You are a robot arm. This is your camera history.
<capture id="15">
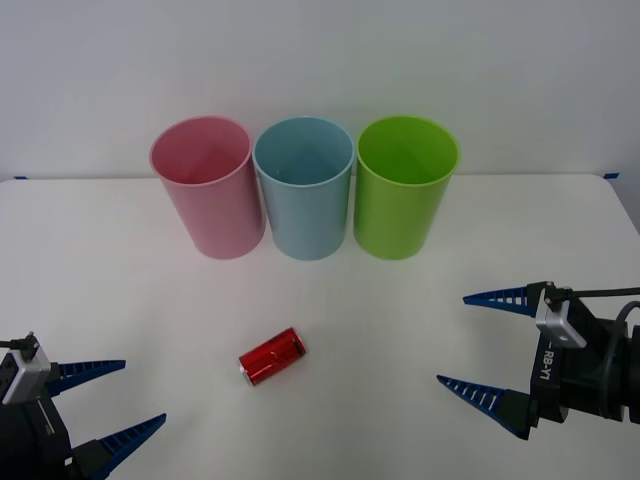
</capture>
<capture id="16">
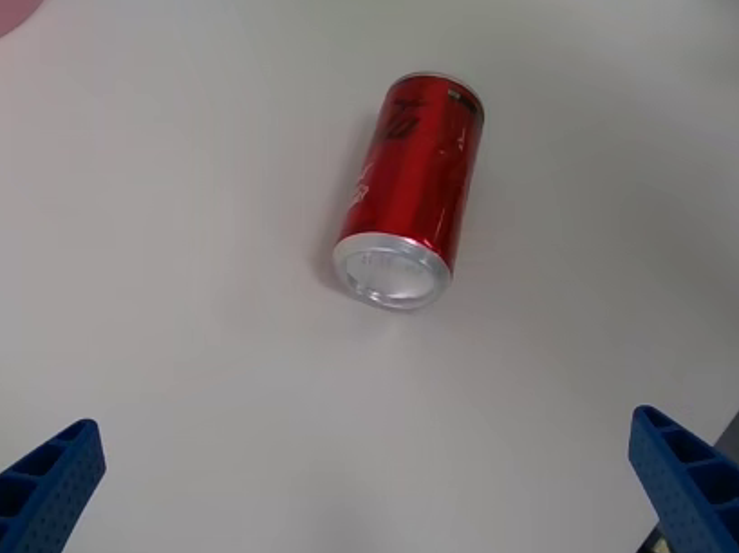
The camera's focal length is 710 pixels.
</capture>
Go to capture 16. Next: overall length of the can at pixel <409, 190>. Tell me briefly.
Probably 113 mm.
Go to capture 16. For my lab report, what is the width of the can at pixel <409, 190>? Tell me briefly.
Close to 47 mm.
